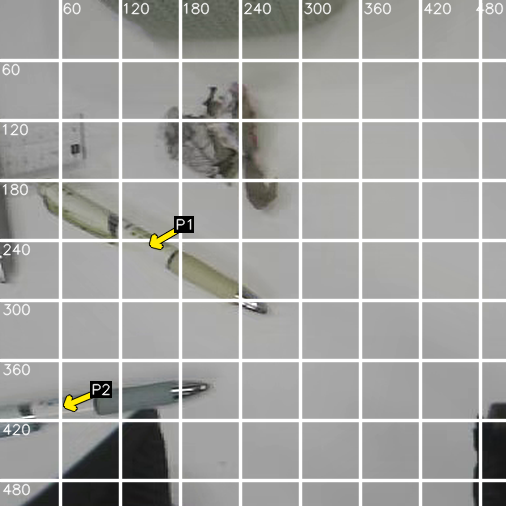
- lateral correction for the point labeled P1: 3.1 in to the left.
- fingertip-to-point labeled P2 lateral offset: 4.8 in to the left.
